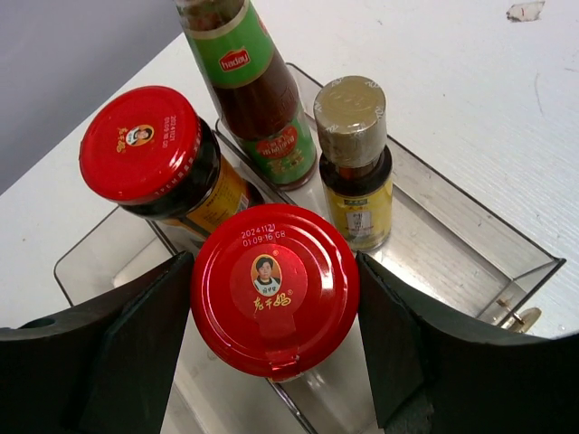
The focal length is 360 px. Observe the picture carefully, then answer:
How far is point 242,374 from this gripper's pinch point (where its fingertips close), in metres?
0.145

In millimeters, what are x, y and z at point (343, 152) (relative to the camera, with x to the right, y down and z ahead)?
(22, -29, 146)

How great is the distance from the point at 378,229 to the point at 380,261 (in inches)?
1.77

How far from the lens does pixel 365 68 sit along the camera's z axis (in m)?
0.323

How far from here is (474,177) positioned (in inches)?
10.63

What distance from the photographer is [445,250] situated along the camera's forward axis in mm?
257

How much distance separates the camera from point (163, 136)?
6.79 inches

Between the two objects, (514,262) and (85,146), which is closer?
(85,146)

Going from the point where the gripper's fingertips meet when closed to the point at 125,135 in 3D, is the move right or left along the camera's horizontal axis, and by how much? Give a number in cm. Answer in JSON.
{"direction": "left", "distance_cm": 7.7}

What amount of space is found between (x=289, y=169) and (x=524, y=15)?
252 mm

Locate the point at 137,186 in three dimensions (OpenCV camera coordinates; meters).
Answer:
(-0.072, -0.017, 0.166)

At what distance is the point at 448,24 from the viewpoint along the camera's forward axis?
0.319 m

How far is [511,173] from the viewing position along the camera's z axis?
265mm

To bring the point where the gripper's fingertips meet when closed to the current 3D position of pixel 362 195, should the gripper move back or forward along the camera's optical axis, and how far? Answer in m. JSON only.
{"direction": "forward", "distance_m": 0.027}

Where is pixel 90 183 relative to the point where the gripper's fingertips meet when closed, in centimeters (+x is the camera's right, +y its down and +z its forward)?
(-9.3, -3.6, 2.5)

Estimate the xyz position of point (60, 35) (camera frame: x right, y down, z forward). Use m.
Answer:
(-0.229, -0.186, 0.349)

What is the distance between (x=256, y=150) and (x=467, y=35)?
0.229 metres

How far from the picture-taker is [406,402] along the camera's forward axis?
0.098 feet

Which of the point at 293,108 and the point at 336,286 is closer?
the point at 336,286

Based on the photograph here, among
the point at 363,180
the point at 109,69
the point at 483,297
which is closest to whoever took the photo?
the point at 363,180

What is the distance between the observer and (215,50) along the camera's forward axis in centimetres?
16.4

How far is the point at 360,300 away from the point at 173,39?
1.374ft

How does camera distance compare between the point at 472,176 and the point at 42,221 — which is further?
the point at 42,221

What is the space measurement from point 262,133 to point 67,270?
0.188 metres

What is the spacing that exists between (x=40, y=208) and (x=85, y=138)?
0.226 metres

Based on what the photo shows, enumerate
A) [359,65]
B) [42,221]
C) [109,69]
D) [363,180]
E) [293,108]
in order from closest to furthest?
[363,180]
[293,108]
[359,65]
[42,221]
[109,69]

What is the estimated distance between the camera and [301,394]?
0.808ft
